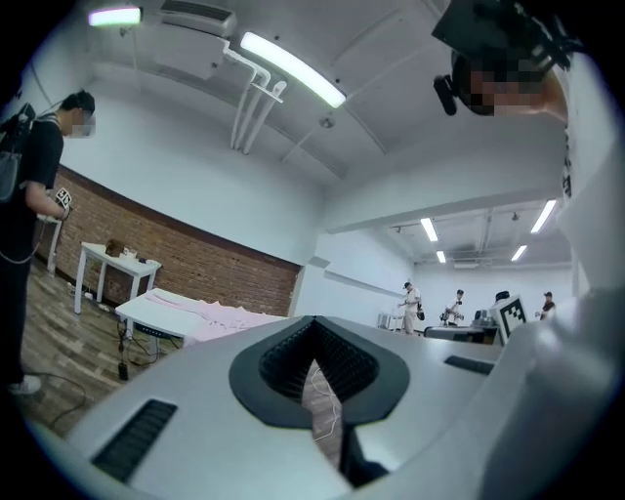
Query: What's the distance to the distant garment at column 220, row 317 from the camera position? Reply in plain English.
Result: The distant garment at column 220, row 317 sits about 0.84 meters away.
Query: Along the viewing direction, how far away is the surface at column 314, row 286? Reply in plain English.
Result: 2.60 meters, roughly.
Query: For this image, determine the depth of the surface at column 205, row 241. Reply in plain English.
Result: Roughly 1.77 meters.
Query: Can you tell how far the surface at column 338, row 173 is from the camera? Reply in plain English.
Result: Looks like 2.55 meters.
